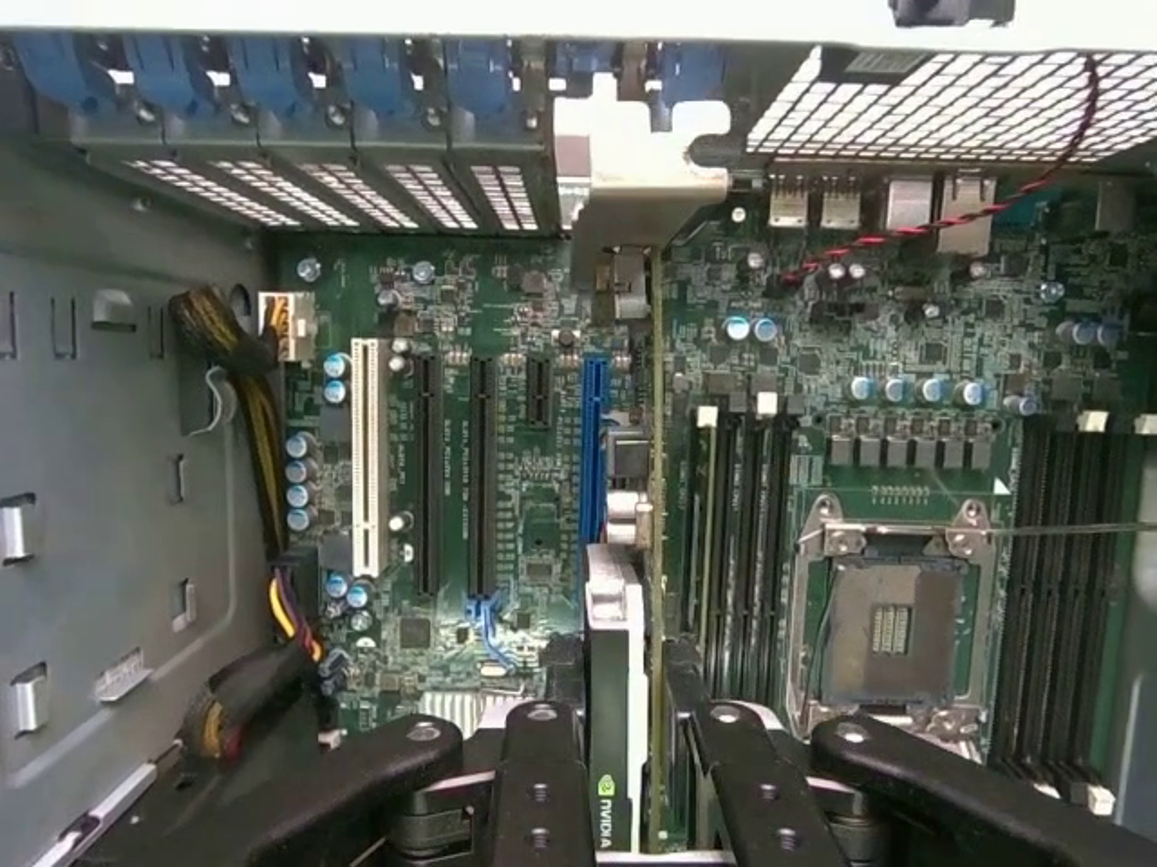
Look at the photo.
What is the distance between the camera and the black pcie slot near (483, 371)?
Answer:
Approximately 25.5cm.
